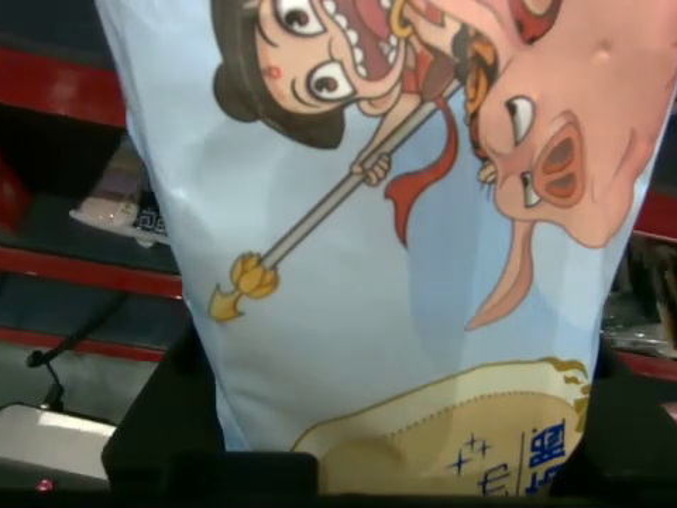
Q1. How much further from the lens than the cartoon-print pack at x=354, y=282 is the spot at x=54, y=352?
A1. 93.0 centimetres

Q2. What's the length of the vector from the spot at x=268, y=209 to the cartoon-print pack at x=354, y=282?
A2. 1.5 centimetres

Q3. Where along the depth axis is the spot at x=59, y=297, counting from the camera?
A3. 103.2 centimetres

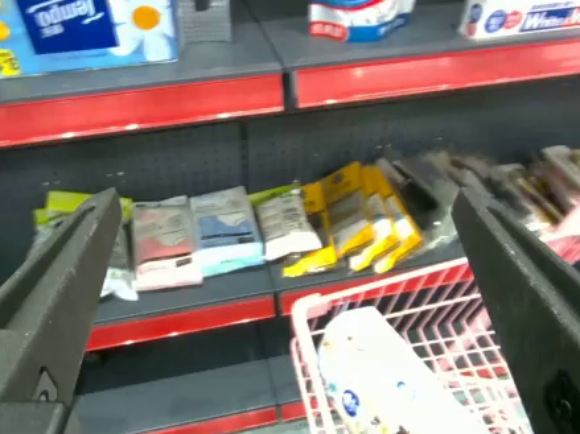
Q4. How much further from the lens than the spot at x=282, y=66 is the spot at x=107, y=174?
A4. 38.3 centimetres

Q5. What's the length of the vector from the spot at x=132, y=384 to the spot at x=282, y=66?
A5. 87.8 centimetres

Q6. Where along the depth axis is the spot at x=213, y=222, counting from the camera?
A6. 79.5 centimetres

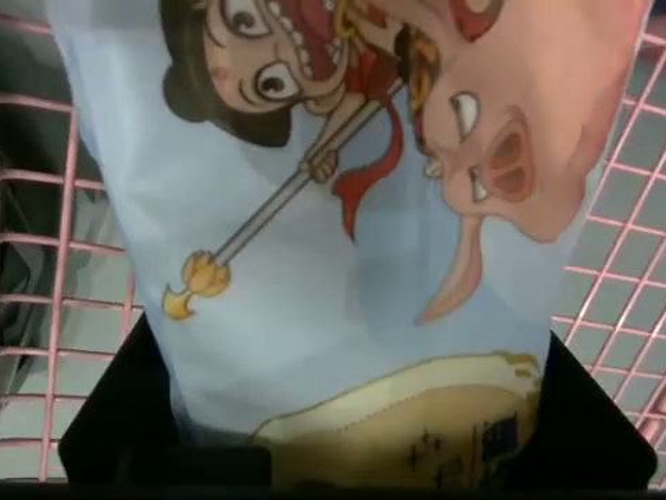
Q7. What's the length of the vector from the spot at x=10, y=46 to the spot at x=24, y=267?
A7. 31.5 centimetres

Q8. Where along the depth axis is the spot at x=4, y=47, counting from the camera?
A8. 60.0 centimetres

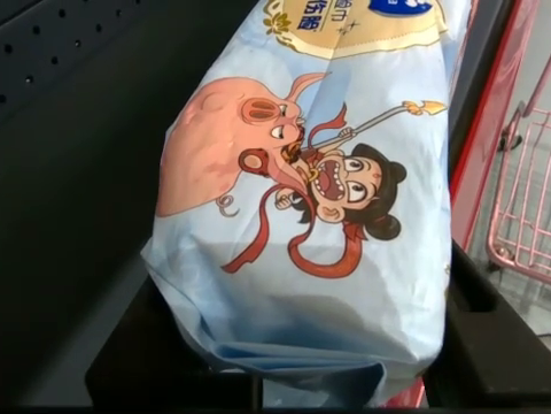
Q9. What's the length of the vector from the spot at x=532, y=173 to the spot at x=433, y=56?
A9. 139.6 centimetres

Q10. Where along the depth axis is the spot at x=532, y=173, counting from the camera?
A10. 124.7 centimetres

